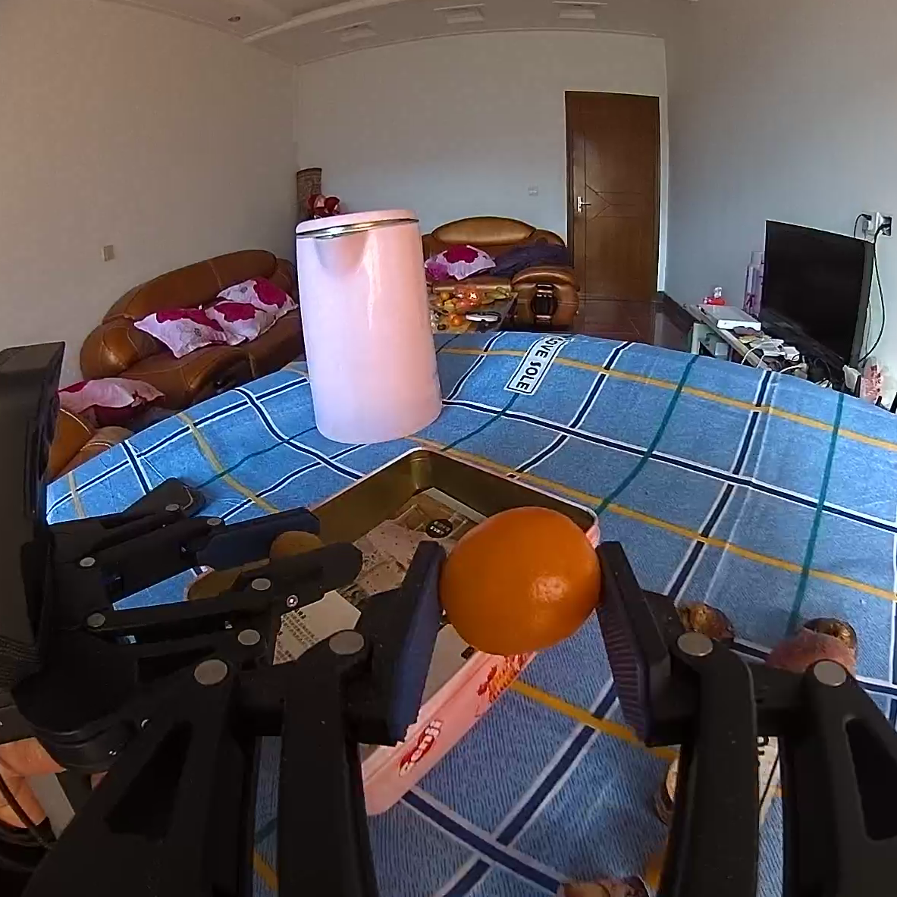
- How far is the pink kettle from me, looking through this camera?
A. 412 mm
B. 221 mm
- A.
- What's the orange located at 520,580's width?
A. 38 mm
B. 11 mm
C. 70 mm
D. 21 mm
- A.
